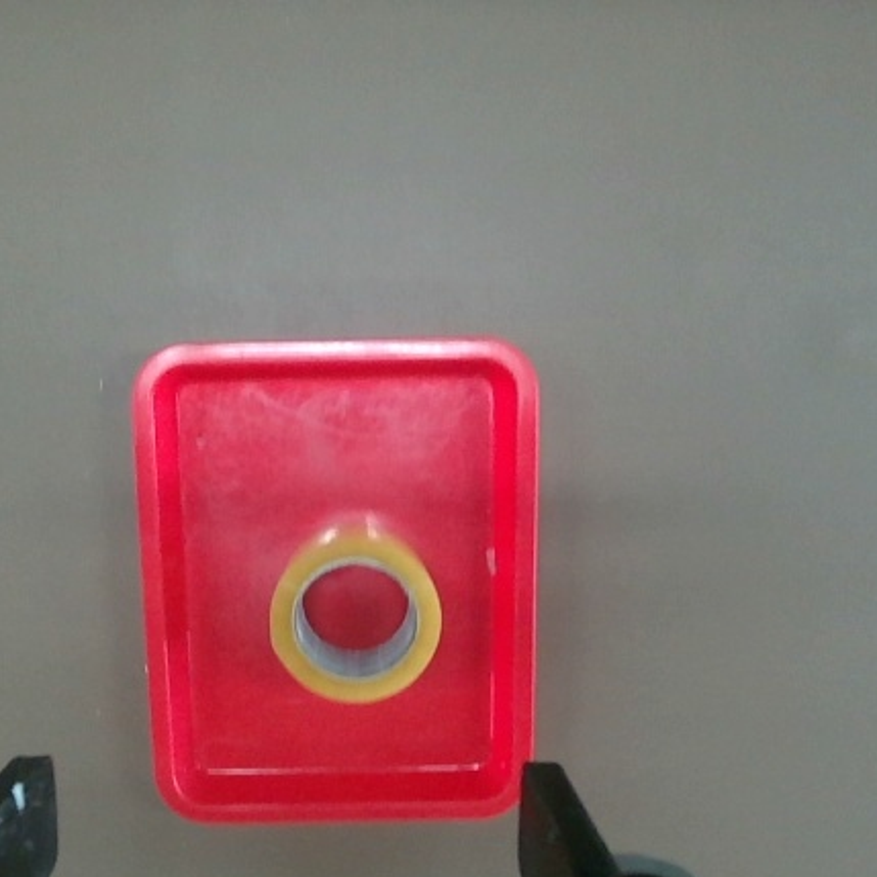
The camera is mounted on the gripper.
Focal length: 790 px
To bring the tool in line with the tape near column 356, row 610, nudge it right.
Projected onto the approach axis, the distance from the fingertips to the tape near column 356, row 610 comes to 15.7 inches.
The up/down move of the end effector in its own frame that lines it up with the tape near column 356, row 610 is 2.8 inches down.
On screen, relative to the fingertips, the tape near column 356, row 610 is higher.
